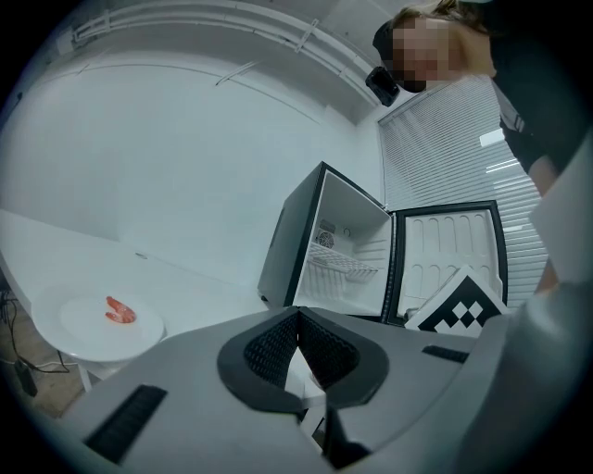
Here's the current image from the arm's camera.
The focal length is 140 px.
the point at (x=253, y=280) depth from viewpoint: 63.4 cm
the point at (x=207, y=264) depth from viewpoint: 56.4 cm
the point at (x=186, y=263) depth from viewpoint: 52.5 cm
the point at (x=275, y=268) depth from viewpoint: 45.2 cm
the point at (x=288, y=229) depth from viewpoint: 47.7 cm
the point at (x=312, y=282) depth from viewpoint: 57.4 cm
